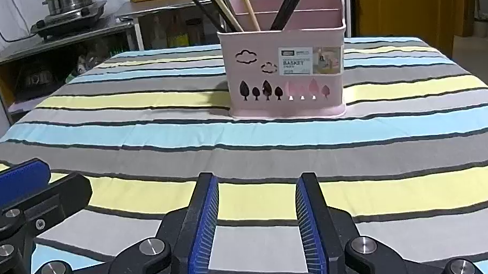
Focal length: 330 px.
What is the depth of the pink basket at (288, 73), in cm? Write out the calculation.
Actual size ≈ 13.7 cm
Opposite edges: (222, 55), (342, 52)
Size in the image = √((342 − 222)² + (55 − 52)²) = 120 px
Depth = focal length × actual size / size in the image = 330 × 13.7 / 120 = 37.7 cm
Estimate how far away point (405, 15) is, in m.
1.775
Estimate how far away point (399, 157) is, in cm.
29.5
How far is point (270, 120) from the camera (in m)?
0.385
